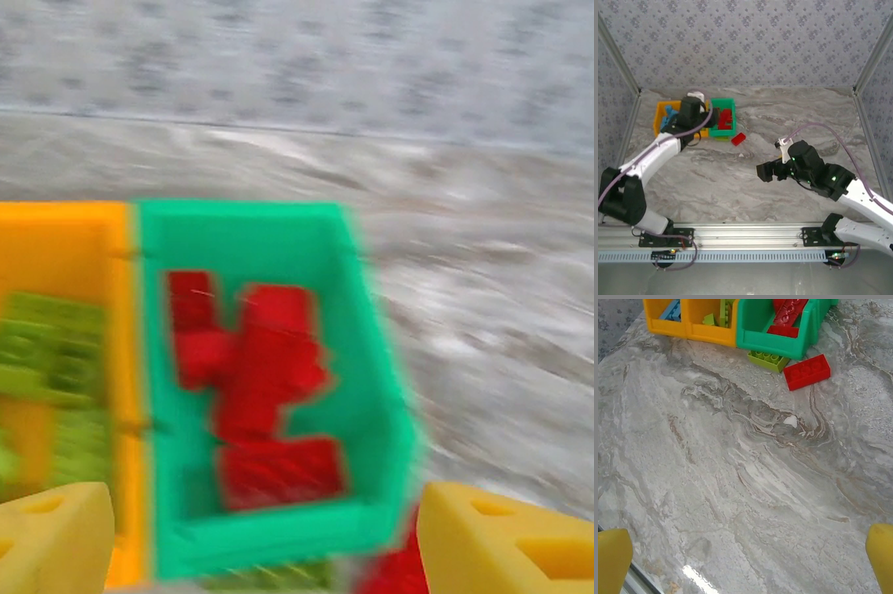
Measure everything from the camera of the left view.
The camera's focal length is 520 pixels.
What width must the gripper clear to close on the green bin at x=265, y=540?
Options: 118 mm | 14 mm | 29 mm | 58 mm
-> 118 mm
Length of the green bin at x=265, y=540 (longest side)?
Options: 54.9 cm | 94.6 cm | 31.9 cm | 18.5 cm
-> 18.5 cm
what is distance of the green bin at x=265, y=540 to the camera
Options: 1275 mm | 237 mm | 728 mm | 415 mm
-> 237 mm
